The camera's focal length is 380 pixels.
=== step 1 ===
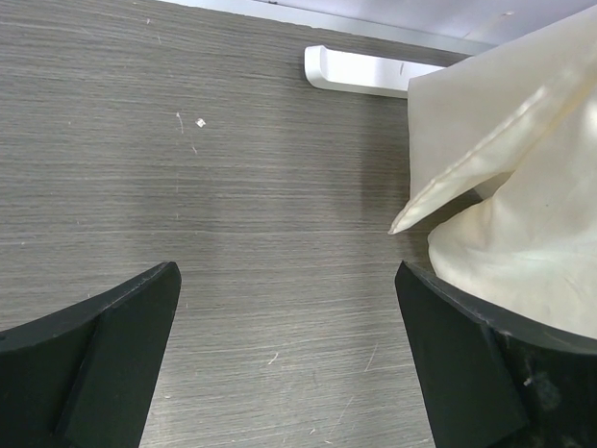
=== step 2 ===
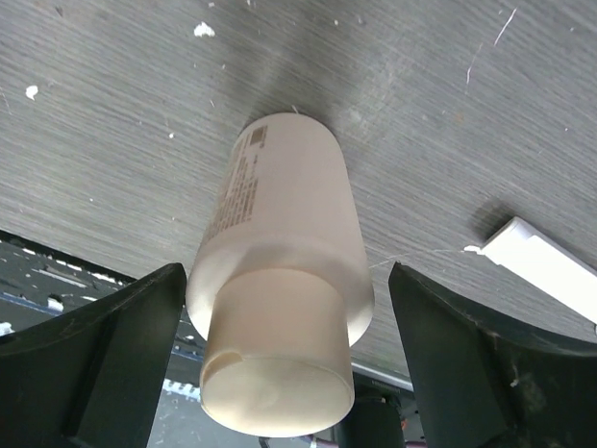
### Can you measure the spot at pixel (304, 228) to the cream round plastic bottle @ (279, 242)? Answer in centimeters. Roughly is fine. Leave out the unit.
1

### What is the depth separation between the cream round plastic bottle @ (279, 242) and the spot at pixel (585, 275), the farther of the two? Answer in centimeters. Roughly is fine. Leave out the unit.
14

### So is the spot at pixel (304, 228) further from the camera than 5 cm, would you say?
yes

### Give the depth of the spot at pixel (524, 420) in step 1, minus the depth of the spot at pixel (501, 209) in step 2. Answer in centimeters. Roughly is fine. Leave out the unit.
-19

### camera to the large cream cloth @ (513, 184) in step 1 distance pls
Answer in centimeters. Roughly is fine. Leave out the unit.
20

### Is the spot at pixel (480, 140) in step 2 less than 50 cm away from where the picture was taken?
yes

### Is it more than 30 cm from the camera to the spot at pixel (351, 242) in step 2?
no

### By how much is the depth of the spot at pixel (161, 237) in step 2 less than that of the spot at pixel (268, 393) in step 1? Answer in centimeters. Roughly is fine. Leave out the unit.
4

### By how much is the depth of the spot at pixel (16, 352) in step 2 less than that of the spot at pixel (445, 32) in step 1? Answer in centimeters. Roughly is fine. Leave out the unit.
36

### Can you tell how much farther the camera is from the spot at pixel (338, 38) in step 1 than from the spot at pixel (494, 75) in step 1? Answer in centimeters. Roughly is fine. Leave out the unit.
14

